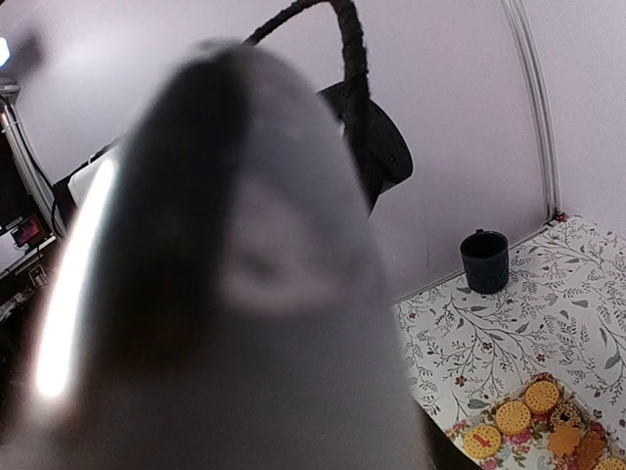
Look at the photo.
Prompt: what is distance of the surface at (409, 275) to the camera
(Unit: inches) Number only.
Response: 27.1

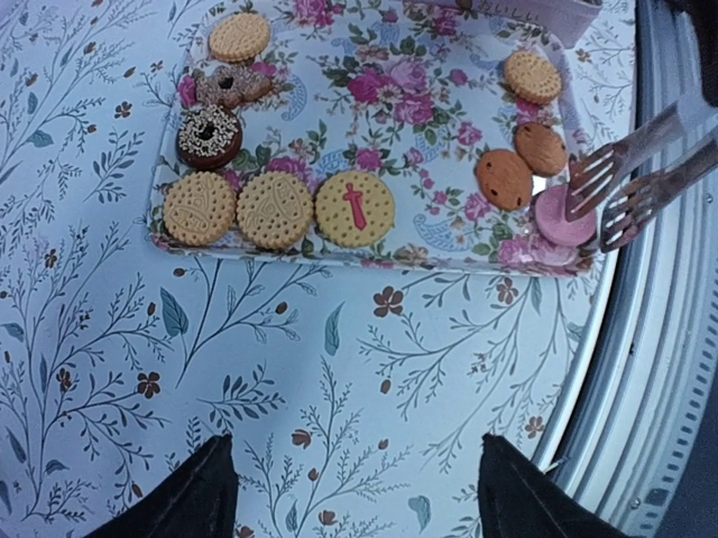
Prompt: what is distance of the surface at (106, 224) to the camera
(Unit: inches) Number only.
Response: 9.1

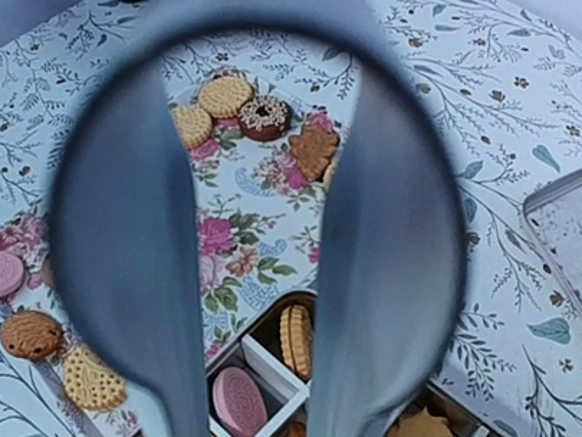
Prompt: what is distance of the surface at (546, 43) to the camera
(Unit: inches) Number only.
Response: 18.9

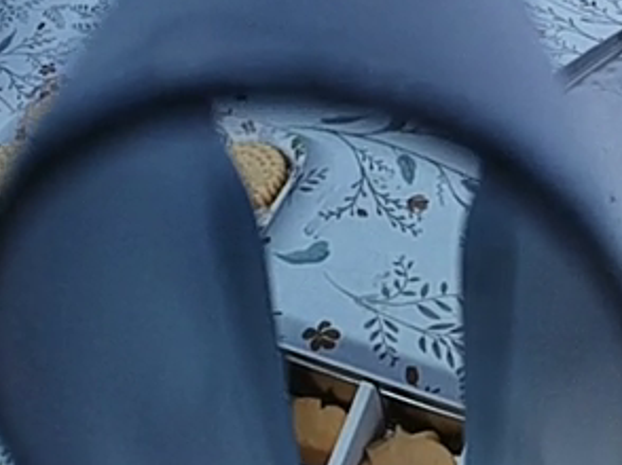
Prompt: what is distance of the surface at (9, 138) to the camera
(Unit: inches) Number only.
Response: 18.3

